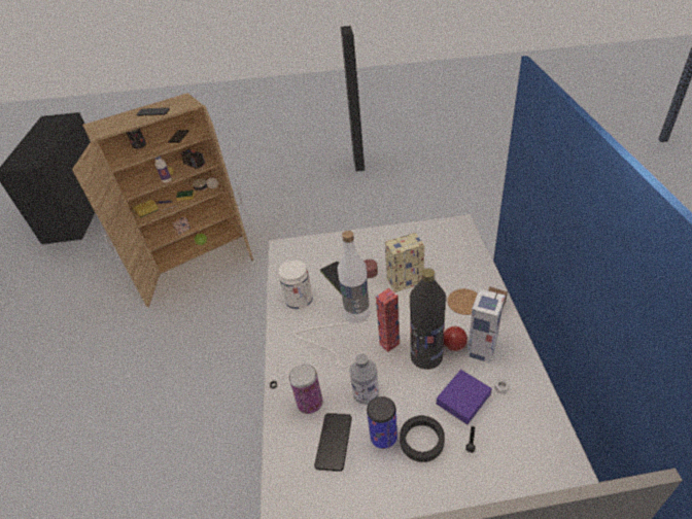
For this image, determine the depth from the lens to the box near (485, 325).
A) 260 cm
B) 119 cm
B
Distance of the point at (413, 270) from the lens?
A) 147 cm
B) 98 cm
A
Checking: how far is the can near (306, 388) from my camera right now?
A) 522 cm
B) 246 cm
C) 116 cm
C
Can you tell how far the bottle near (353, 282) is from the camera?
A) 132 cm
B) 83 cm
A
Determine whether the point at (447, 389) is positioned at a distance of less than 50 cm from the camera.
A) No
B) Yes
A
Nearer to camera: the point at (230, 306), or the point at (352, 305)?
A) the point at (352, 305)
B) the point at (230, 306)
A
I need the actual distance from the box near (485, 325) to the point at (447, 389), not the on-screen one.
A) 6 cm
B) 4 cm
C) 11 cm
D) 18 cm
D
